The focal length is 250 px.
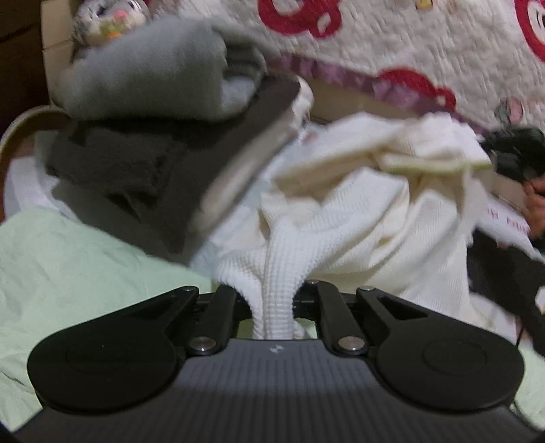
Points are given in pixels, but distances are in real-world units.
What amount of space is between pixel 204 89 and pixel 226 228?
0.166 metres

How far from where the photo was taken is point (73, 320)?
15.7 cm

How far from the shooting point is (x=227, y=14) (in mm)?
484

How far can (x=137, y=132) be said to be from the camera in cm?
23.9

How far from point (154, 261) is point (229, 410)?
0.750 feet

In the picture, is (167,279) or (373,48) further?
(373,48)

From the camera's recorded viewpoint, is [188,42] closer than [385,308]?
No

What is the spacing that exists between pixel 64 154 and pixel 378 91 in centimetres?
57.5

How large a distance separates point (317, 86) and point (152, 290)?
0.499m

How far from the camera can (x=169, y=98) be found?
0.212m

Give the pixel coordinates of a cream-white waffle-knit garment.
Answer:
(371, 218)

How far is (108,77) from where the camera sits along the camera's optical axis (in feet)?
0.697

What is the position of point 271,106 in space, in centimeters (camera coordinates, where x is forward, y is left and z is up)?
(37.3, 0.7, 16.3)

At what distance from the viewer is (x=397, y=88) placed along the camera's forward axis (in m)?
0.434

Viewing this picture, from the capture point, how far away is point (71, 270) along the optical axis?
0.193 meters

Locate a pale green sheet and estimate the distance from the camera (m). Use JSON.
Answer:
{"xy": [68, 259], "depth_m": 0.200}

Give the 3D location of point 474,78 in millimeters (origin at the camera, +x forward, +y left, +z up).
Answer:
(348, -413, 277)

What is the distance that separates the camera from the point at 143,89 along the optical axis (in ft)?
0.681

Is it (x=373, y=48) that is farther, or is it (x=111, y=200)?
(x=373, y=48)
